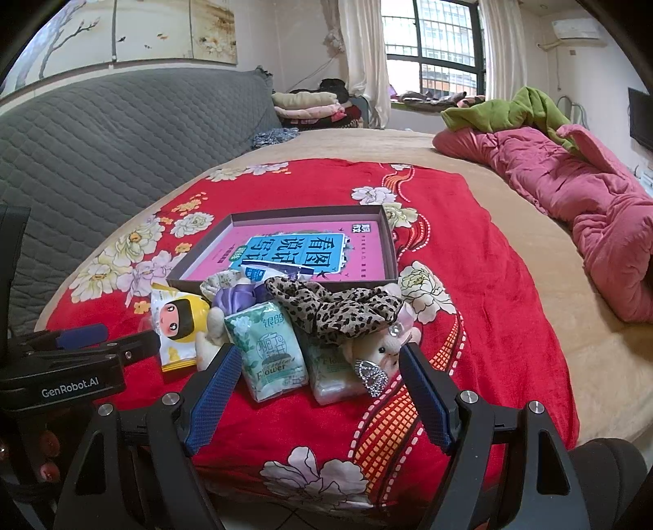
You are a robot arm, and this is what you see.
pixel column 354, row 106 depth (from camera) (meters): 2.150
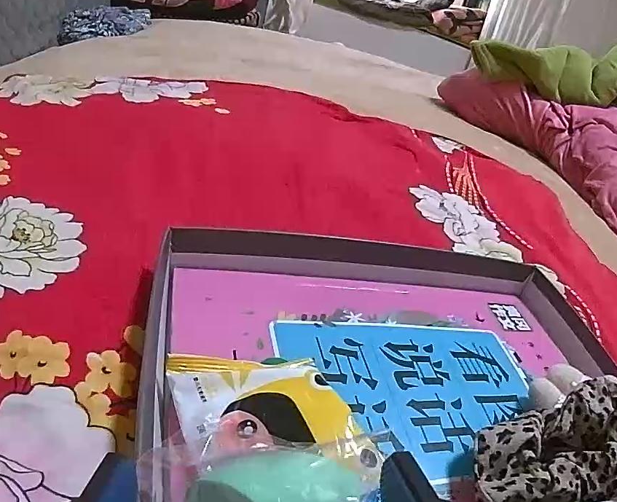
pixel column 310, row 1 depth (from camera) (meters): 2.359
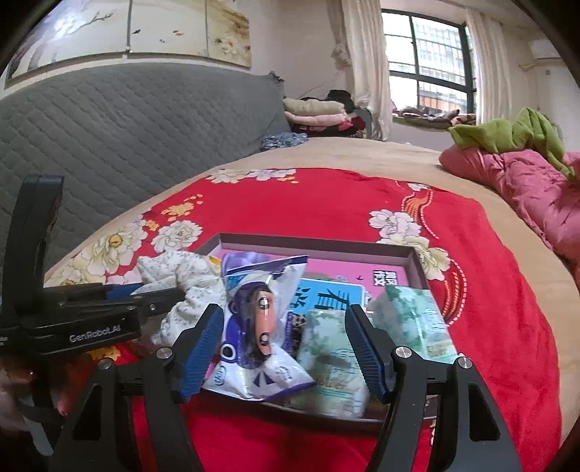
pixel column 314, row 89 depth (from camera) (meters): 2.175
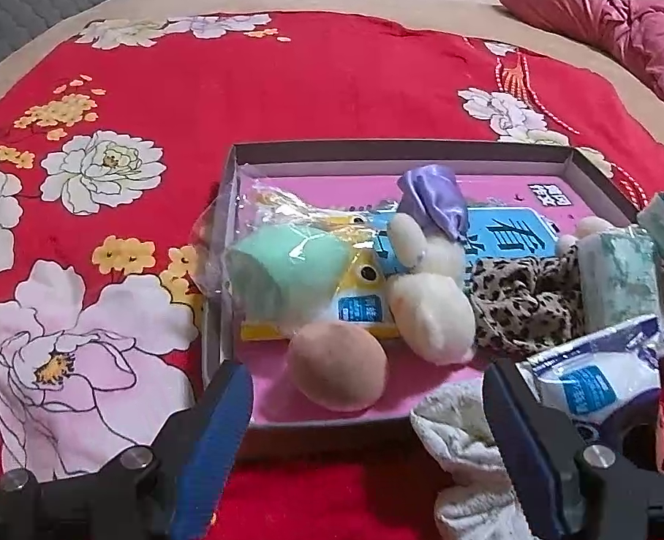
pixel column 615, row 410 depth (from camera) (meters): 0.148
